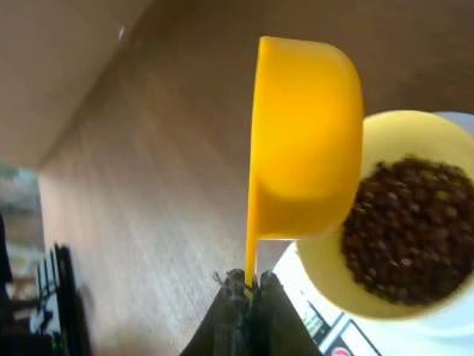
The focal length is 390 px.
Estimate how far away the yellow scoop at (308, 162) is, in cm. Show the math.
True span: about 2.9 cm
Edge pixels: (251, 160), (360, 165)
Apparent span = sqrt((360 - 251)^2 + (165 - 160)^2) = 109 px
Distance from the camera = focal length * true span / apparent span = 390 * 2.9 / 109 = 10.4 cm
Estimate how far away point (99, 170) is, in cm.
68.6
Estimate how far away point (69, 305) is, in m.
0.55
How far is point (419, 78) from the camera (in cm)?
33.3
